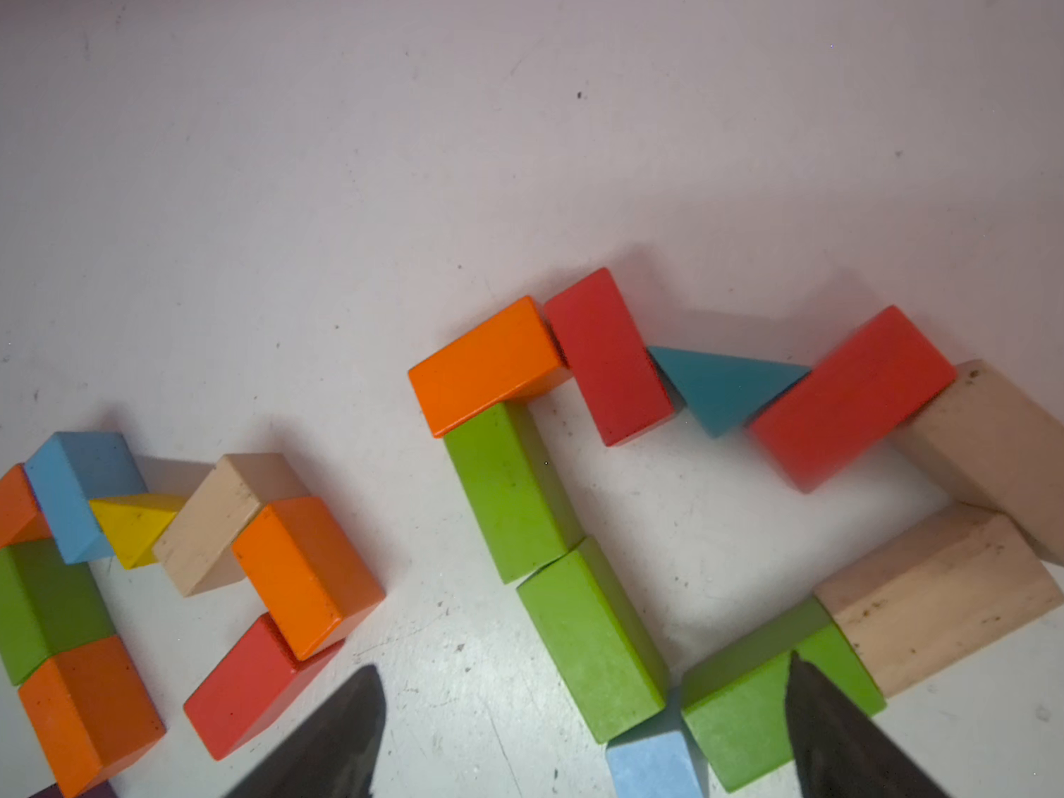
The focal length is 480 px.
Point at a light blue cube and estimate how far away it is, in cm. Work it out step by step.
Location: (656, 784)
Edge pixels: (613, 779), (701, 752)
Apparent size = sqrt((701 - 613)^2 + (779 - 752)^2) = 92 px
Real size ≈ 3.4 cm
Depth = focal length * real size / apparent size = 480 * 3.4 / 92 = 17.7 cm
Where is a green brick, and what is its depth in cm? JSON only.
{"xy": [748, 701], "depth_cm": 16.6}
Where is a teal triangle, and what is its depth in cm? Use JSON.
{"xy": [722, 386], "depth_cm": 17.3}
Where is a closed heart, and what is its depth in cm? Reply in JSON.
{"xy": [514, 488], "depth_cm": 18.7}
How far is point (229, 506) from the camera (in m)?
0.22
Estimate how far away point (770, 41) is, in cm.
20.4
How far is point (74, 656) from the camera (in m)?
0.24
